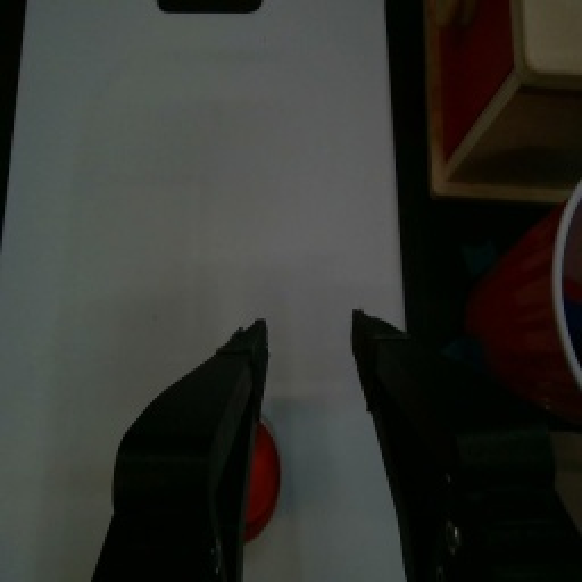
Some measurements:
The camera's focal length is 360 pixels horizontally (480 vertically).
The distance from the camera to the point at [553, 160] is 0.209 m.
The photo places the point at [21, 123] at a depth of 0.230 m.
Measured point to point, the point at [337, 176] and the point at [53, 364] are 0.193 m apart.
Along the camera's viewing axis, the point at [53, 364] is 0.206 m out.
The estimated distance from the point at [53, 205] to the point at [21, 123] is 0.050 m.
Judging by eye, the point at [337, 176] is 0.232 m from the camera.
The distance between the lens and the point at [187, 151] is 0.231 m.
